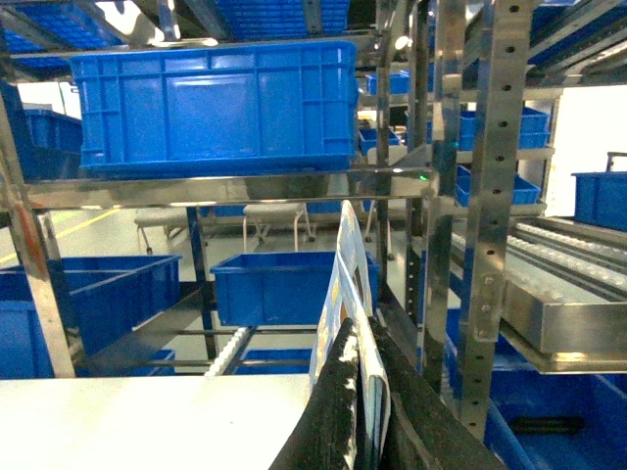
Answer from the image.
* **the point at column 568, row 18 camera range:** 78.8 centimeters.
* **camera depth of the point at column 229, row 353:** 92.2 centimeters.
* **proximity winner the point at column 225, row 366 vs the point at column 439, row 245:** The point at column 439, row 245.
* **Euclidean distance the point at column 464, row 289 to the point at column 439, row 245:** 11.4 centimeters.
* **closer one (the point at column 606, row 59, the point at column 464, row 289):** The point at column 464, row 289.
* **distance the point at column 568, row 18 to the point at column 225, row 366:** 101.2 centimeters.
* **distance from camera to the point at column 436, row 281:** 62.3 centimeters.
